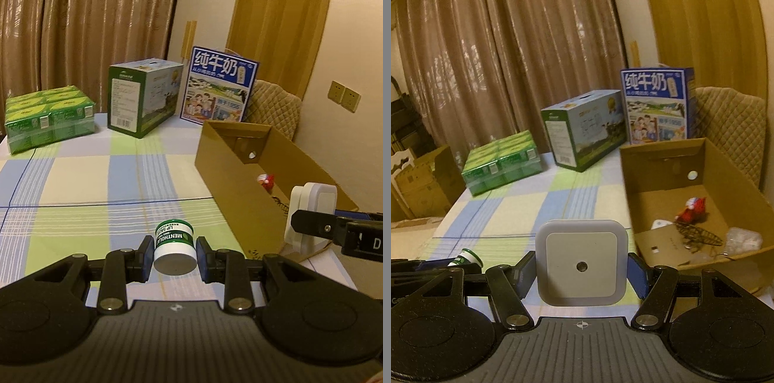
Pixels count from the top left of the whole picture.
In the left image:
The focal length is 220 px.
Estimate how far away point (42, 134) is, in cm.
50.1
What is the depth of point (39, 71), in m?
1.135
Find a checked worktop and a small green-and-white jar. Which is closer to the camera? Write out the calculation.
Checked worktop: at (64, 189), depth ≈ 42.2 cm
Small green-and-white jar: at (175, 249), depth ≈ 13.5 cm
Comparison: 13.5 < 42.2
Closer to the camera: small green-and-white jar
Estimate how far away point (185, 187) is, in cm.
49.2
